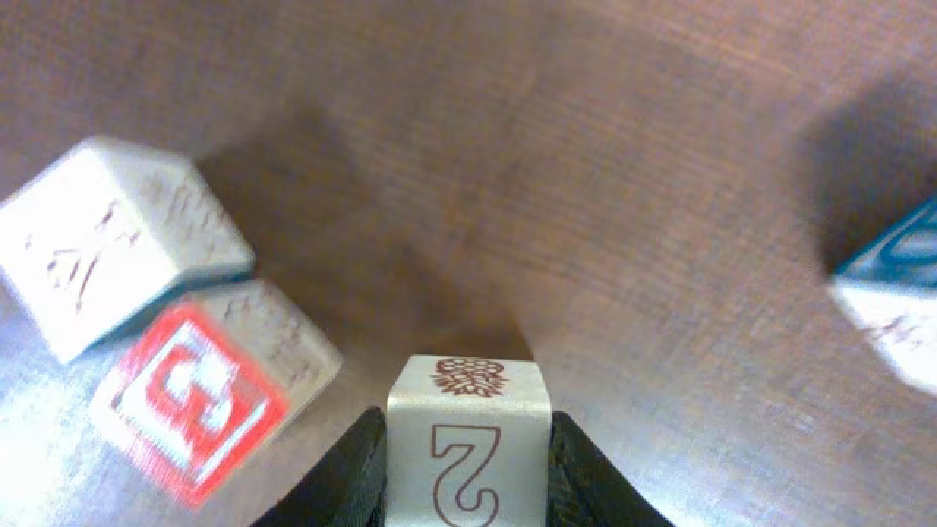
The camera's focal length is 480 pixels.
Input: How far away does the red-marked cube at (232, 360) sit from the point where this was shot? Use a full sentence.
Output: The camera is separated from the red-marked cube at (232, 360) by 85mm.
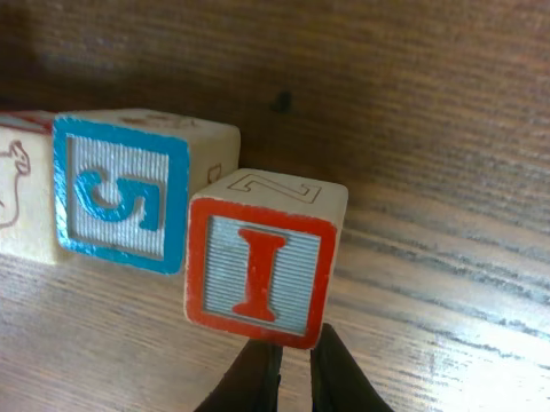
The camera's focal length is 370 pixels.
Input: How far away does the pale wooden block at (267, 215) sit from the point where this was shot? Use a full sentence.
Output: The camera is separated from the pale wooden block at (267, 215) by 69mm.
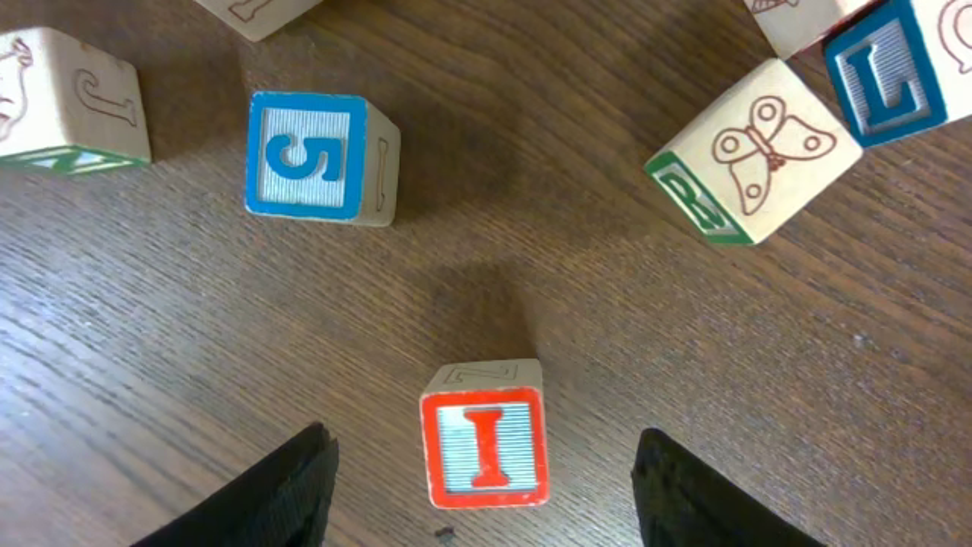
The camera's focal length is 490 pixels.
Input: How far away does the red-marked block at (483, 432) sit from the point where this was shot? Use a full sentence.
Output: The camera is separated from the red-marked block at (483, 432) by 118mm.
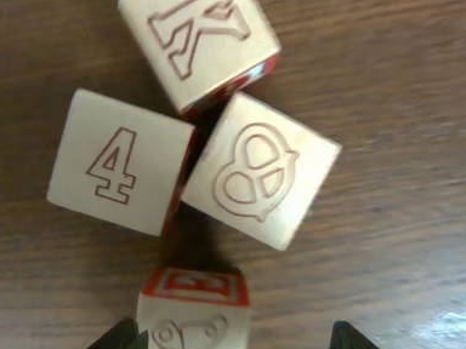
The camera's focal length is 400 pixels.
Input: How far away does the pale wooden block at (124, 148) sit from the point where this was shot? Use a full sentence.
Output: The camera is separated from the pale wooden block at (124, 148) by 99mm.
